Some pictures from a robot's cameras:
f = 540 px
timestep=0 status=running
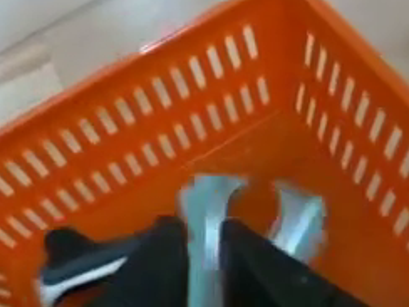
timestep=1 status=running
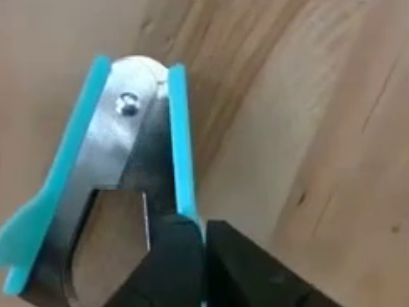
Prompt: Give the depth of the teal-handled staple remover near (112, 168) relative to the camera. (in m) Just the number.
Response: 0.138

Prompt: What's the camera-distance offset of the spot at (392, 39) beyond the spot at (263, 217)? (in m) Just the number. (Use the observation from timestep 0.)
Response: 0.046

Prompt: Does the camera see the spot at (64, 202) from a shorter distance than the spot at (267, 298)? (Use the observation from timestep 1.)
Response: No.

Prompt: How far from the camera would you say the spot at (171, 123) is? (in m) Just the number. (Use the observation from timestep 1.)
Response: 0.136

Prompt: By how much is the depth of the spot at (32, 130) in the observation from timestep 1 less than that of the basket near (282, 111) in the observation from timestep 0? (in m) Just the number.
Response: 0.082

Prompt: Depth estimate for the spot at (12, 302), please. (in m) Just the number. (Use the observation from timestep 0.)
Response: 0.212

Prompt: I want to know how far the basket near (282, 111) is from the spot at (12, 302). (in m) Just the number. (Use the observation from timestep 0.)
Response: 0.136

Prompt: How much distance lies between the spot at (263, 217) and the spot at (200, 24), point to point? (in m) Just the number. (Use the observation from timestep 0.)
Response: 0.080

